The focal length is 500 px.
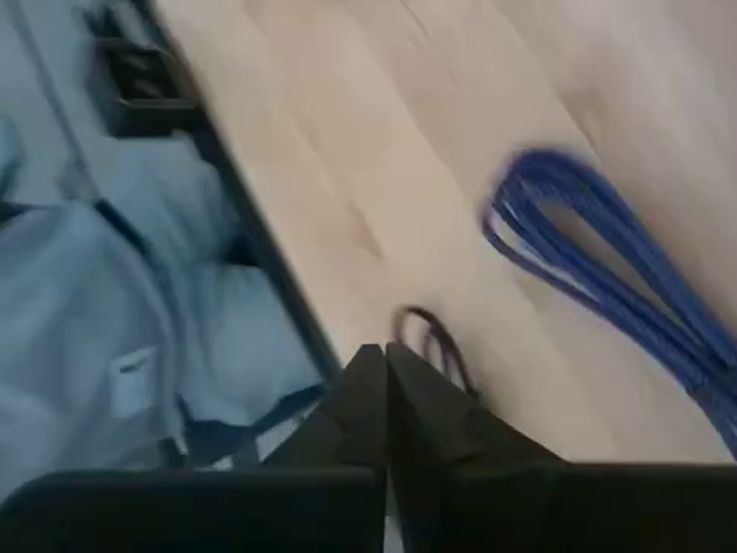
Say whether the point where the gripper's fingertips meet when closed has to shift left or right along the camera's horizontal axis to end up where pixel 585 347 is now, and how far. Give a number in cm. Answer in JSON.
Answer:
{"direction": "right", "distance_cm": 7.2}

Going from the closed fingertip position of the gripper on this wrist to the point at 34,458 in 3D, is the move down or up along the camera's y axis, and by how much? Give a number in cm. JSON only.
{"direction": "down", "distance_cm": 15.1}

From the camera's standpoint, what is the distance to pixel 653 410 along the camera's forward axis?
0.167 metres

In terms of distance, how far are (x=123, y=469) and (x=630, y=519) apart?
1.959 feet

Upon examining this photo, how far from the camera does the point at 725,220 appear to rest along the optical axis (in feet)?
0.479

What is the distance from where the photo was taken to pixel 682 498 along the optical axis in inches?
1.44

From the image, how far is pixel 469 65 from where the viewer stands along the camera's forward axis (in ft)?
0.598

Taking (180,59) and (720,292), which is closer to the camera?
(720,292)

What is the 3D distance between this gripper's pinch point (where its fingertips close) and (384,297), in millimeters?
118

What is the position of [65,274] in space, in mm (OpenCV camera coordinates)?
(-335, -3, 526)

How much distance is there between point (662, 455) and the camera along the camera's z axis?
16.8cm

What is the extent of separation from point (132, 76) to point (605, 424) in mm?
275

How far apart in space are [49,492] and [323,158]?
0.698 ft

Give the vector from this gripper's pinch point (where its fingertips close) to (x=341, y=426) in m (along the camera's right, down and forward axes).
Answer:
(-0.007, 0.001, -0.042)

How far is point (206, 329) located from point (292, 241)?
37.6 cm

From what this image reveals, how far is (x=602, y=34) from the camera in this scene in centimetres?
15.5

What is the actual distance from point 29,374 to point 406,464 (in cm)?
50.6

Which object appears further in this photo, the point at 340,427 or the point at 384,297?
the point at 384,297

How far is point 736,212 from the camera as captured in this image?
144mm

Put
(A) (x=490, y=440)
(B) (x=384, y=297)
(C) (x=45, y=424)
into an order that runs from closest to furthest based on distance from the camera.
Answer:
(A) (x=490, y=440) → (B) (x=384, y=297) → (C) (x=45, y=424)

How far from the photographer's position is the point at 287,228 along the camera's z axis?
0.258 meters

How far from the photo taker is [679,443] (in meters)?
0.165

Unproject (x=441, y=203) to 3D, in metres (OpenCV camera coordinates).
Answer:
(0.028, -0.029, 0.200)

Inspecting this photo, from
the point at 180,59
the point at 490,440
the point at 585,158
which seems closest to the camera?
the point at 490,440

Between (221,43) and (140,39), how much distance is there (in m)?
0.069

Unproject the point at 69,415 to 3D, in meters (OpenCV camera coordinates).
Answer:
(-0.299, 0.139, 0.475)

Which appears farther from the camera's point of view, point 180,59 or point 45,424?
point 45,424
